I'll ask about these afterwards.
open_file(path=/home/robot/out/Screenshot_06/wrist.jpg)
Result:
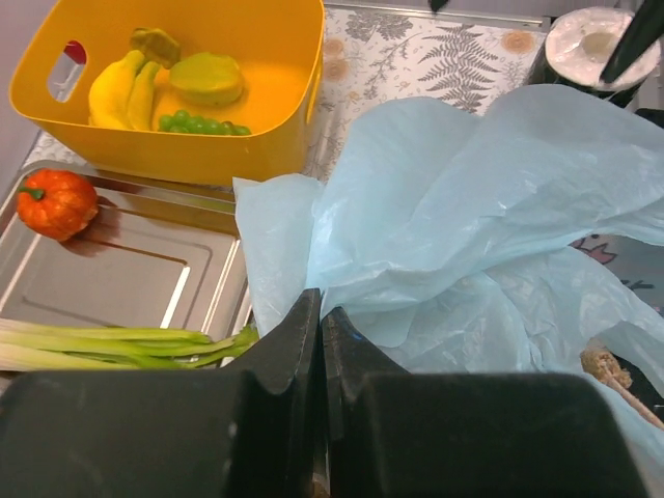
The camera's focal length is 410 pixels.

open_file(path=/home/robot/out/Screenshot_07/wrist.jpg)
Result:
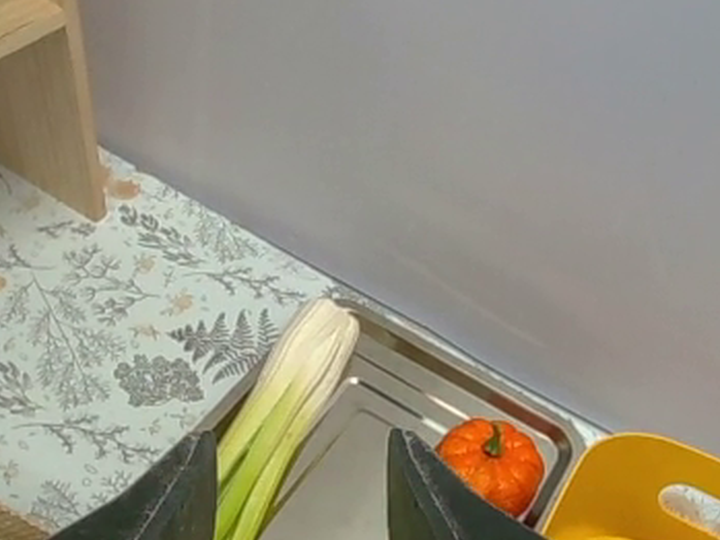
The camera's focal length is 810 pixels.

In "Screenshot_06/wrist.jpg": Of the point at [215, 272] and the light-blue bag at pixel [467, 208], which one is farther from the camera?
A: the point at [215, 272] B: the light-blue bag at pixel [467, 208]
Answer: A
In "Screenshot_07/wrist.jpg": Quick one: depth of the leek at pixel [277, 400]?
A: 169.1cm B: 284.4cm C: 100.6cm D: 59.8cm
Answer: D
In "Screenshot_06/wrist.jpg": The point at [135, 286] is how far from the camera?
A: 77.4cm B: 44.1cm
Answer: B
